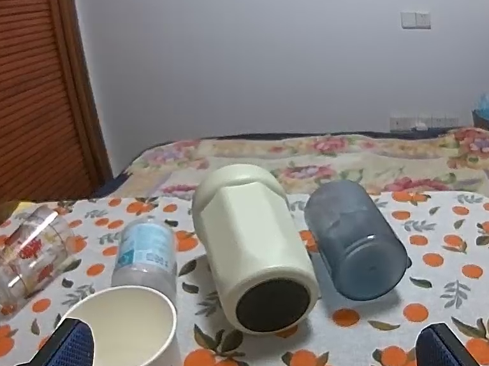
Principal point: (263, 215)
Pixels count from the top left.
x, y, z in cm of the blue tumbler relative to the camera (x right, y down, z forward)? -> (8.3, 3.8, 28.3)
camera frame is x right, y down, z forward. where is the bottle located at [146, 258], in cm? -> (-8.6, 3.8, 30.1)
